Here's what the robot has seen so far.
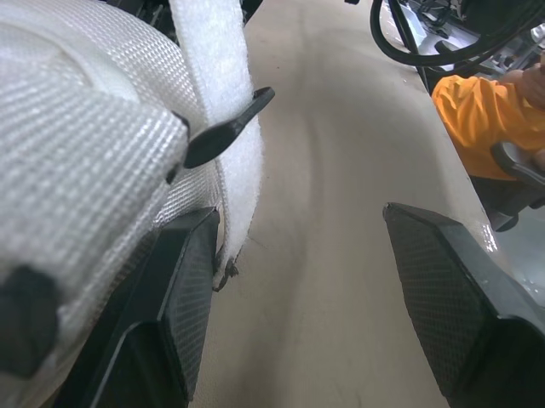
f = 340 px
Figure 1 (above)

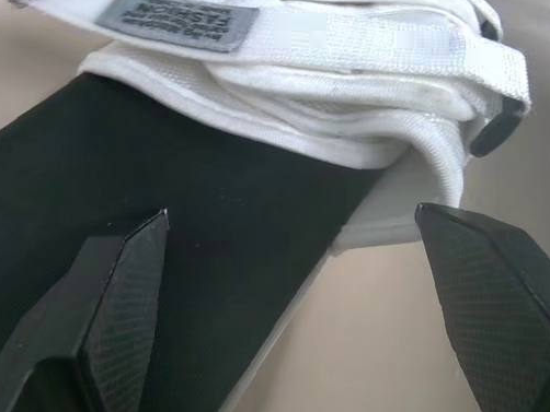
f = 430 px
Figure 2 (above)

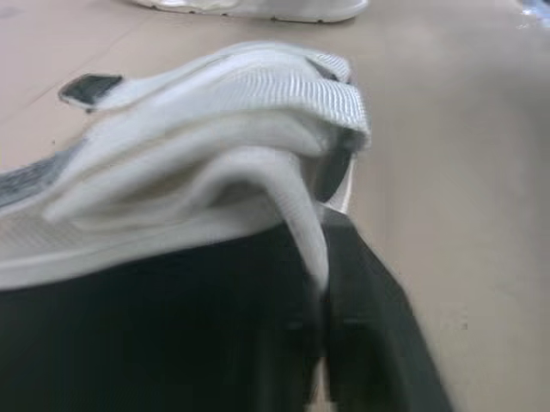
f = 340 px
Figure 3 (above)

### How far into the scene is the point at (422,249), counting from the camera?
roughly 5.7 in

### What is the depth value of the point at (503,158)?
roughly 7.5 in

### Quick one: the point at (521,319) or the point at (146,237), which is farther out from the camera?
the point at (521,319)

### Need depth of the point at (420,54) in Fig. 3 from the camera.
roughly 11.3 in

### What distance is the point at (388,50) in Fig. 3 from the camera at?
roughly 11.4 in

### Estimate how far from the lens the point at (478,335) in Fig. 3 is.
roughly 4.6 in

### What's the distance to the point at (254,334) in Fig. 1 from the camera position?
roughly 4.3 in

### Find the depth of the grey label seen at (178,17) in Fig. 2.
roughly 4.7 in

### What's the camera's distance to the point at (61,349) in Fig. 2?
roughly 2.2 in

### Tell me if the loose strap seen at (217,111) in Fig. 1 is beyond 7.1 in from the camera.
nope

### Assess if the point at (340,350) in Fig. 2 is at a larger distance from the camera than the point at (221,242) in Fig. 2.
yep

